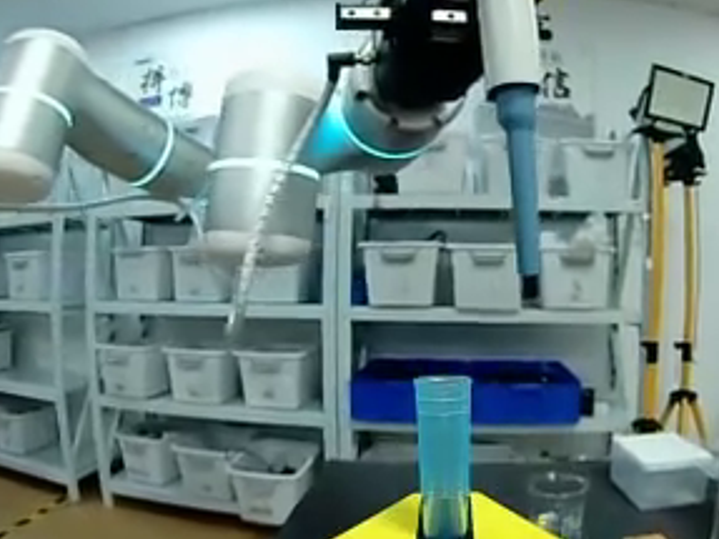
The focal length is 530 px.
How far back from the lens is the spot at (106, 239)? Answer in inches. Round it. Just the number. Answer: 101
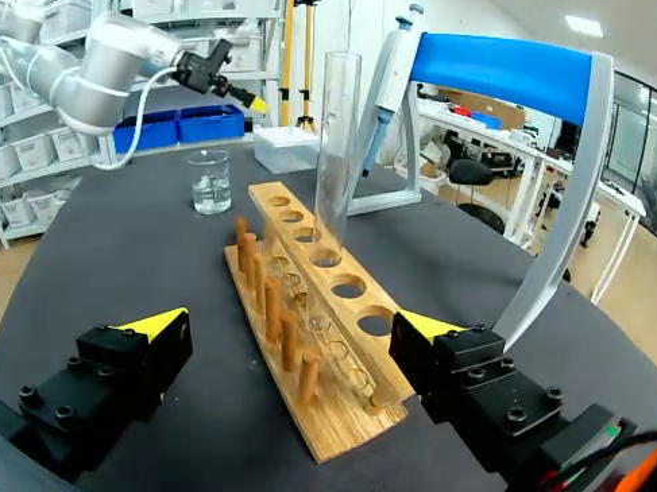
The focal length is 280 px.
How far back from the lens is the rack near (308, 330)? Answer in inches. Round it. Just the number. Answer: 9
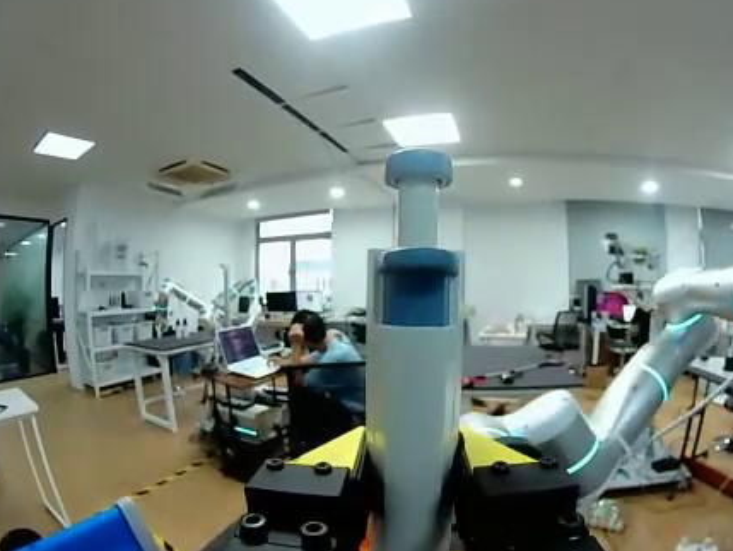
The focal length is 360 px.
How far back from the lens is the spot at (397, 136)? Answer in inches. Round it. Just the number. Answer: 123
